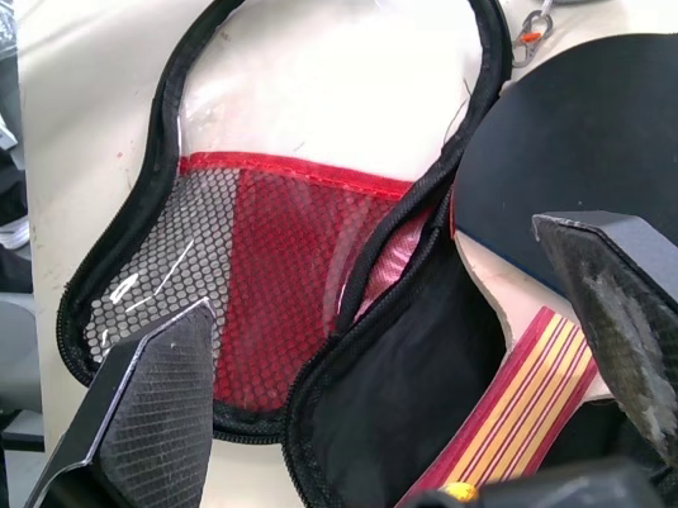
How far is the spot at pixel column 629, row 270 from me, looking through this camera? around 73 mm
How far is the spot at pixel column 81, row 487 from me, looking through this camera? around 61 mm
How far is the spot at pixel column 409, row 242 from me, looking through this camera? around 202 mm
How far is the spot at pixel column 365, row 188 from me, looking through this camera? around 223 mm
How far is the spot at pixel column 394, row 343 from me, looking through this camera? around 183 mm
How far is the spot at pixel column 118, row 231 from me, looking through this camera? around 220 mm
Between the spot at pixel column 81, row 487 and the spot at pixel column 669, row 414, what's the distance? around 78 mm
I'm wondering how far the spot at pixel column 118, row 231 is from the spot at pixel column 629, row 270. around 204 mm
